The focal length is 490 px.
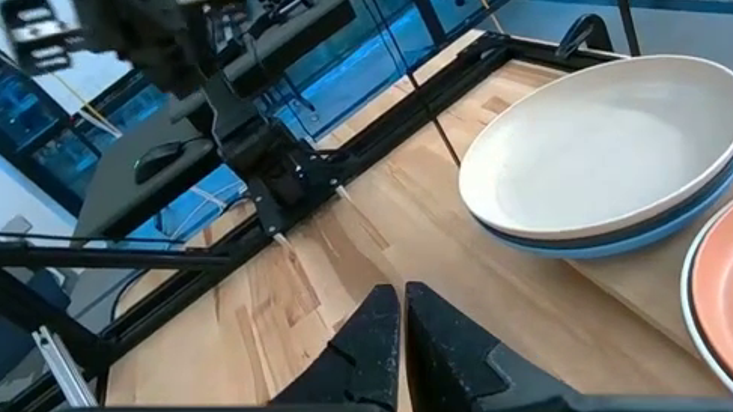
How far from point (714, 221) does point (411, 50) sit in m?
3.01

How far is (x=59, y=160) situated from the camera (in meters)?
3.10

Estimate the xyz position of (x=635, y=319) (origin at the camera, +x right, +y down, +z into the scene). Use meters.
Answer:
(0.192, 0.081, 0.349)

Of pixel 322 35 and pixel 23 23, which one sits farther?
pixel 322 35

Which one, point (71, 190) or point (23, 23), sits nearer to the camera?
point (23, 23)

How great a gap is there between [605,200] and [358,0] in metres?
0.73

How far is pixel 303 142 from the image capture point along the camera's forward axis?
2.407 feet

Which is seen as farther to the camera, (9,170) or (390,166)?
(9,170)

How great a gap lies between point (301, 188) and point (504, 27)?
2.52 m

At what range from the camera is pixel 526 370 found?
66 mm

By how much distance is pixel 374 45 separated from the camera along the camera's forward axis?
3480 millimetres

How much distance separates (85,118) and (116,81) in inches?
12.41

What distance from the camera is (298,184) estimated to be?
0.67 m

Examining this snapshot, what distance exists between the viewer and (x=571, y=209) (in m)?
0.37

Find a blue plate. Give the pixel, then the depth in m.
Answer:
(688, 220), 0.299 m

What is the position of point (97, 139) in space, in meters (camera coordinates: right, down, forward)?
(-1.706, -0.423, 3.035)

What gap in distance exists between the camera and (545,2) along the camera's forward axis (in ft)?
9.14

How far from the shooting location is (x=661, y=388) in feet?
1.01
